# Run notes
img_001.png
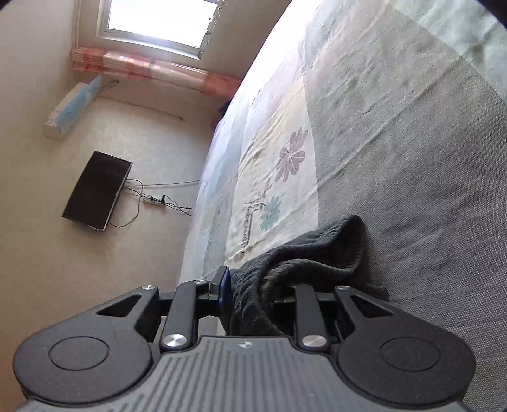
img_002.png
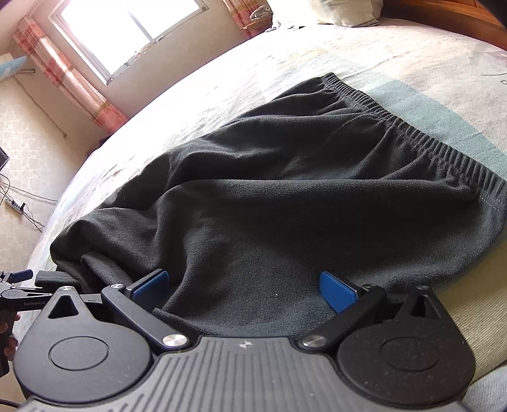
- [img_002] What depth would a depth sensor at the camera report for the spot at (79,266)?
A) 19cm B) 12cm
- A
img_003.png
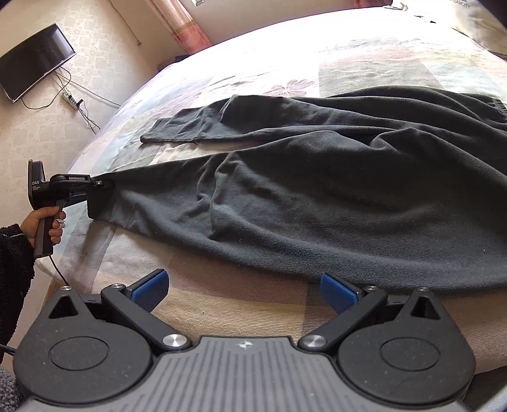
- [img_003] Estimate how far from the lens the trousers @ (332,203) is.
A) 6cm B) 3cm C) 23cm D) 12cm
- C
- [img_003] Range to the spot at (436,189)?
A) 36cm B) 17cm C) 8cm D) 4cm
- B
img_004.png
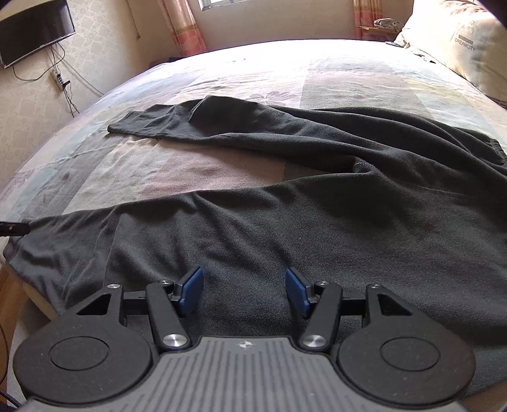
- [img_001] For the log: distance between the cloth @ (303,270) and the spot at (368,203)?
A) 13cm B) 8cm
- A
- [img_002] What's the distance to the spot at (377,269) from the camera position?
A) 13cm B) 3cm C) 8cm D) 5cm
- A
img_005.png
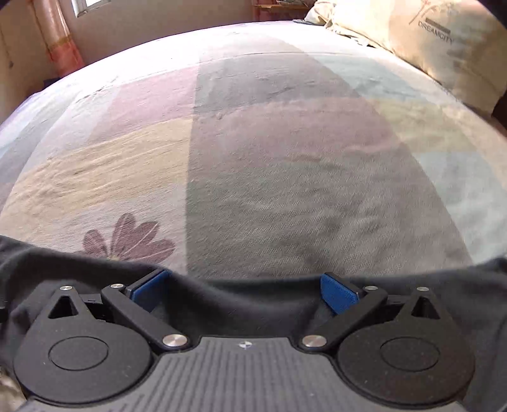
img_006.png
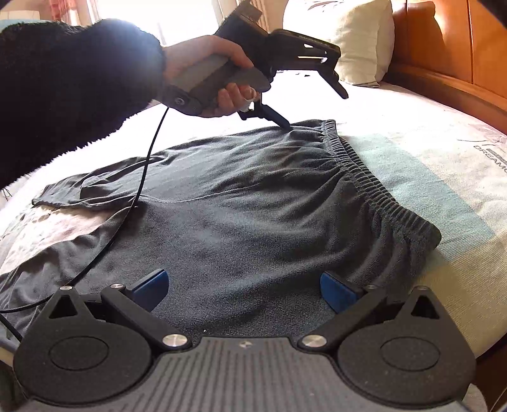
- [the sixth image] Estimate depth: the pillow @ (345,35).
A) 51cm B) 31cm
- A
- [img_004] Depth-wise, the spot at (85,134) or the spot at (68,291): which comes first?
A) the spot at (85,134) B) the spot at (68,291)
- B
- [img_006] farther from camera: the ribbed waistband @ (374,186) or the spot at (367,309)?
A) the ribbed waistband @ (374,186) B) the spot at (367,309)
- A
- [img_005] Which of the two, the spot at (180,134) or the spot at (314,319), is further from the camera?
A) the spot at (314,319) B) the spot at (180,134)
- B
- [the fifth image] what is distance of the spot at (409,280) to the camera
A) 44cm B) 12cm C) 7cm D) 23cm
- B
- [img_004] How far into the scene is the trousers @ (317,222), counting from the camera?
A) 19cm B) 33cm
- A
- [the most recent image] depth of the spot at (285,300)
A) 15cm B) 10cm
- A
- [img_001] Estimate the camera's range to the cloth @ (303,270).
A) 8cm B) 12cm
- B
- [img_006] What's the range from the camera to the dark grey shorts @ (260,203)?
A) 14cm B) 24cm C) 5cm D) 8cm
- B
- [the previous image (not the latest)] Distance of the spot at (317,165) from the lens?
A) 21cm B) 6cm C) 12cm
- A
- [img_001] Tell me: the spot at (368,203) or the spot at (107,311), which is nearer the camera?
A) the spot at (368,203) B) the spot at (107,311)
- B
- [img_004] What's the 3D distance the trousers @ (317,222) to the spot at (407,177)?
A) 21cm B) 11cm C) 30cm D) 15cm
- B
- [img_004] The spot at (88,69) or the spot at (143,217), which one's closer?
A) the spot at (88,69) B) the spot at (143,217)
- B
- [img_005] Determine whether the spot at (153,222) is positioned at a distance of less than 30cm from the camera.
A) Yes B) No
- A
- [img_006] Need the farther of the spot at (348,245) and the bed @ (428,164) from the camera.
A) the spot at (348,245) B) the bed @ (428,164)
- B
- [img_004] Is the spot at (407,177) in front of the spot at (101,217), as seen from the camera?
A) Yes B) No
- A
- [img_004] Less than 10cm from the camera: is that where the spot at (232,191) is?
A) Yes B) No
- B
